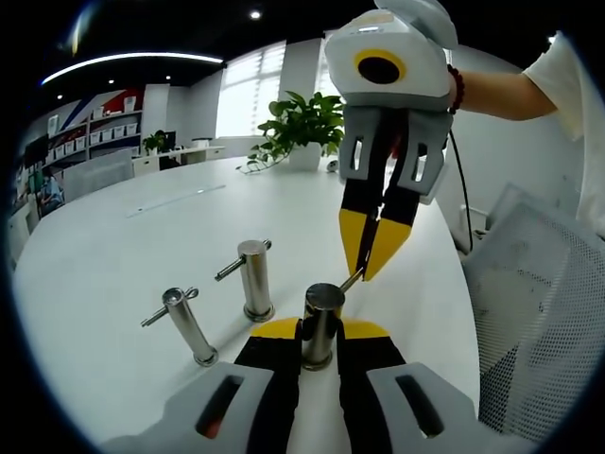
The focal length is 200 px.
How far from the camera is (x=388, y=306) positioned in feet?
0.575

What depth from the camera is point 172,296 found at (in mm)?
77

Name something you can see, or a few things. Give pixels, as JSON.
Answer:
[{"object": "desk", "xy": [113, 256]}]

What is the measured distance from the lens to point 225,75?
2.948 meters

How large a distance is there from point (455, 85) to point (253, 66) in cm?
400.9

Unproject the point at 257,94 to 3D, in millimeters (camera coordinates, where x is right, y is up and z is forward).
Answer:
(-1014, 2368, 2772)

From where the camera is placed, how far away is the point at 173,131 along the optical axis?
2508mm

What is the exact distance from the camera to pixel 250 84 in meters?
2.777

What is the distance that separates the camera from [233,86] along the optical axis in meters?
2.950

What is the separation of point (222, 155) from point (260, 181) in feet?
9.615

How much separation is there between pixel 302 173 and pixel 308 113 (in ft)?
0.891

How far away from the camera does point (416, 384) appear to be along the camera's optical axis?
4.5 centimetres

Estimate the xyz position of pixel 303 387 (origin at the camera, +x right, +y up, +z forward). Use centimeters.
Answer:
(-0.8, -10.0, 10.0)

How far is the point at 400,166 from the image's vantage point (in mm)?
119

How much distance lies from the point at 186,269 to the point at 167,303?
13.3cm

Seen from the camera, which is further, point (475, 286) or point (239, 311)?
point (475, 286)

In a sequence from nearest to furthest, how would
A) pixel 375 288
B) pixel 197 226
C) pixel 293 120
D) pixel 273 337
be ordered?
pixel 273 337 < pixel 375 288 < pixel 197 226 < pixel 293 120

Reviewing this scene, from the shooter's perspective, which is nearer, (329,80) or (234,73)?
(329,80)
